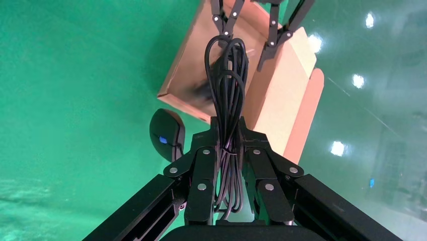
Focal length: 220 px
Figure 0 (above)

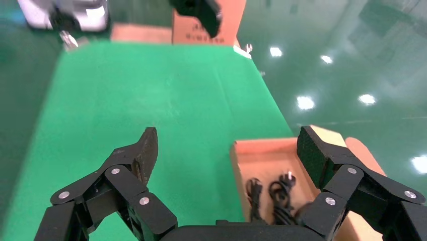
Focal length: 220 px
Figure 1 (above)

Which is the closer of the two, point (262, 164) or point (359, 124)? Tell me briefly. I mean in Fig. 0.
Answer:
Point (262, 164), I think.
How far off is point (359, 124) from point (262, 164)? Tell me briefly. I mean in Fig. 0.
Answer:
The distance is about 75.2 cm.
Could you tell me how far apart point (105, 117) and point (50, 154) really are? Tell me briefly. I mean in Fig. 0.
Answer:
Looks like 8.8 cm.
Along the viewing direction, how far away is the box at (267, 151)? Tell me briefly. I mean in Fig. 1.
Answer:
It's roughly 52.2 cm from the lens.
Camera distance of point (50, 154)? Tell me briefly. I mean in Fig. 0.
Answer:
30.3 cm or so.
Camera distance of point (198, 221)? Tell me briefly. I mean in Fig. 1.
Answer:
That's 39.9 cm.
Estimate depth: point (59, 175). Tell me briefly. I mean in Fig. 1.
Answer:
I'd say 40.0 cm.
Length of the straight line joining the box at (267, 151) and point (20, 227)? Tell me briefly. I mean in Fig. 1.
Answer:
Close to 47.3 cm.
